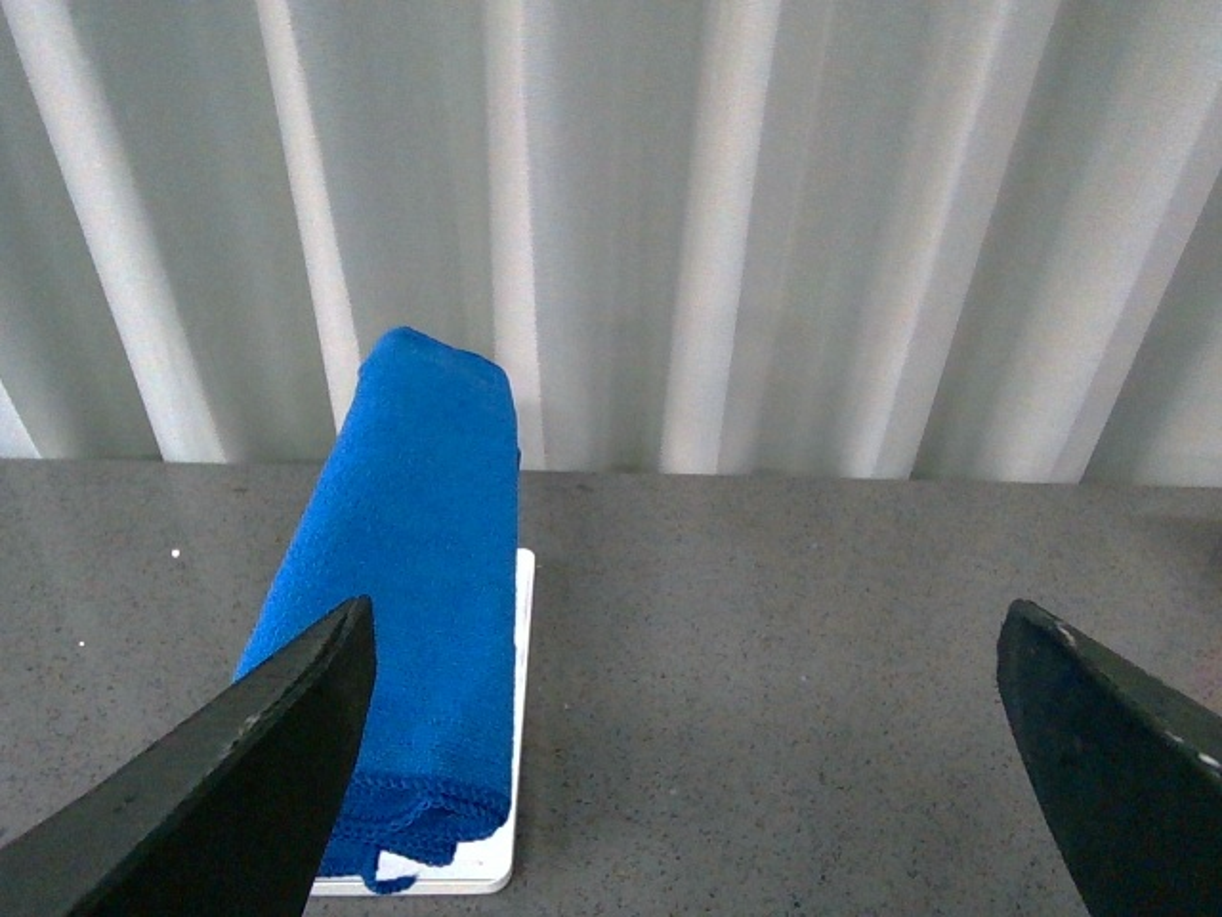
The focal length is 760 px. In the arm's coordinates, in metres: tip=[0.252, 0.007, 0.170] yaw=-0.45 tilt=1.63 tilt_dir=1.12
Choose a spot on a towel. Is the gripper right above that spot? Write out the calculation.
Towel: pixel (409, 524)
Spot straight below the gripper: below the image
Gap right in the image ≈ -0.093 m
Gap up in the image ≈ 0.204 m
Image right, in the arm's axes = (cos(yaw), sin(yaw)) = (cos(-0.45), sin(-0.45)) = (0.900, -0.435)
Image up, in the arm's axes = (-sin(yaw), cos(yaw)) = (0.435, 0.900)
Move = gap right × image right + gap up × image up = -0.093 × (0.900, -0.435) + 0.204 × (0.435, 0.900) = (0.005, 0.224) m
Goal = tip + move = (0.252, 0.007) + (0.005, 0.224) = (0.257, 0.231) m
Length of the move = √(0.005² + 0.224²) = 0.224 m
Lined up (within 0.02 m)? 0.224 ≥ 0.02, so no
